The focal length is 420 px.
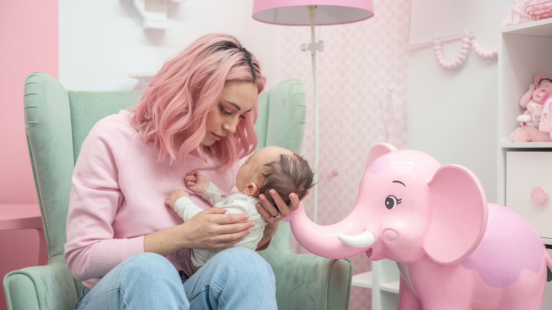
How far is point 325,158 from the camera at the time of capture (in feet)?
6.57

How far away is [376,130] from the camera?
1.83 meters

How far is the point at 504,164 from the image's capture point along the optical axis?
128 cm

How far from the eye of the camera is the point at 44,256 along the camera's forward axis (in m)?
1.46

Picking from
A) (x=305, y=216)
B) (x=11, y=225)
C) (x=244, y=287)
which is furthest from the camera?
(x=11, y=225)

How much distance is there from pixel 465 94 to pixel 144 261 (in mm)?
1379

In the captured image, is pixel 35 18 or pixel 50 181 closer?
pixel 50 181

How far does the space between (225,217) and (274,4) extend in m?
0.84

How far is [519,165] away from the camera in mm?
1222

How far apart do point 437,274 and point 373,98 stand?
1.05 metres

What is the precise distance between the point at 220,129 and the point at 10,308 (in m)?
0.58

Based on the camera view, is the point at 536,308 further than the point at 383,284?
No

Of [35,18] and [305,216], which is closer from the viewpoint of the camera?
[305,216]

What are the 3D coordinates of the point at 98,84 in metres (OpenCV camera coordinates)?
(-0.68, -0.27, 1.61)

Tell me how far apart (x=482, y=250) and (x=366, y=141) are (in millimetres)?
998

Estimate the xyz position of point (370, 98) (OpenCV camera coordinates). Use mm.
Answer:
(414, -249, 1849)

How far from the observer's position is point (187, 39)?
1795mm

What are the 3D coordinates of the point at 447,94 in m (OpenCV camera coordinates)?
(0.69, -0.24, 1.69)

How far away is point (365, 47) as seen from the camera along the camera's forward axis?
1.86 m

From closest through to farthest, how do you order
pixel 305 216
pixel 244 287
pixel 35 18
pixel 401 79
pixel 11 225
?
pixel 244 287 → pixel 305 216 → pixel 11 225 → pixel 35 18 → pixel 401 79

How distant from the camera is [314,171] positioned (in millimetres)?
1812

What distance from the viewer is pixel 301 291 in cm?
110

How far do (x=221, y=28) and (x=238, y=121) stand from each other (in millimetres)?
913
